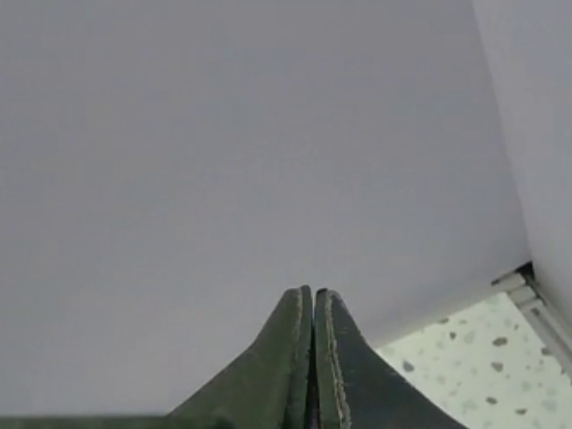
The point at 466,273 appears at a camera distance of 36.9 in.
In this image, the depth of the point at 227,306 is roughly 34.5 in.
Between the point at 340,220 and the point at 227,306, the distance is 7.2 in.
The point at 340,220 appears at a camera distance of 33.3 in.
